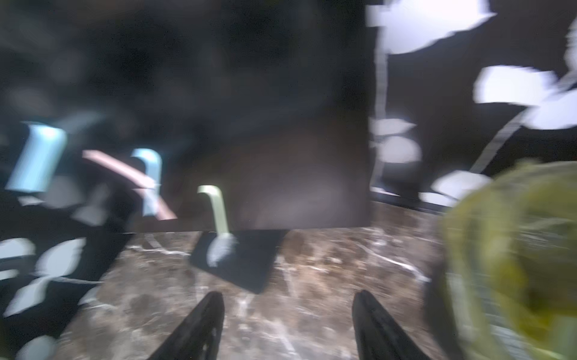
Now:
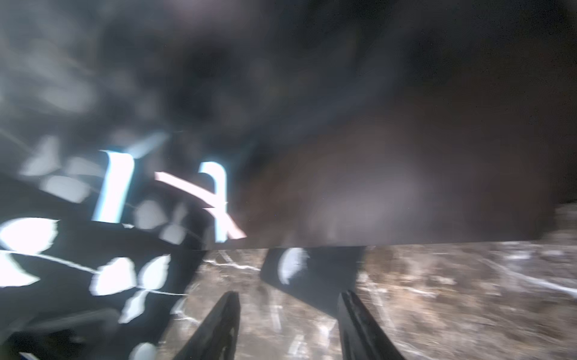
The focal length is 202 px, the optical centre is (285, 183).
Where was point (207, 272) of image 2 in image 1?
[130, 258]
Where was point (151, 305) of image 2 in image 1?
[55, 294]
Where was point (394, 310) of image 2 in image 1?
[298, 283]
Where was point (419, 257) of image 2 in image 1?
[321, 243]
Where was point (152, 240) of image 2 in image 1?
[61, 221]
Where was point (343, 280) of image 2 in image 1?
[264, 261]
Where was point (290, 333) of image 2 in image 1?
hidden
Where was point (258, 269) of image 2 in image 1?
[188, 254]
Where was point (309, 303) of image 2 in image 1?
[233, 282]
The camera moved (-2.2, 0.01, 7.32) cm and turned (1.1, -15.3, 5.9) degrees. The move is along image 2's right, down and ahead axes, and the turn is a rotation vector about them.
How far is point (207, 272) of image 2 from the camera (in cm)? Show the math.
In image 1: (130, 258)
Lens distortion: small, but non-square pixels can throw off triangulation
Depth: about 68.6 cm
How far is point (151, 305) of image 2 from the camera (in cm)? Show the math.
In image 1: (55, 294)
Lens distortion: small, but non-square pixels can throw off triangulation
Depth: about 63.1 cm
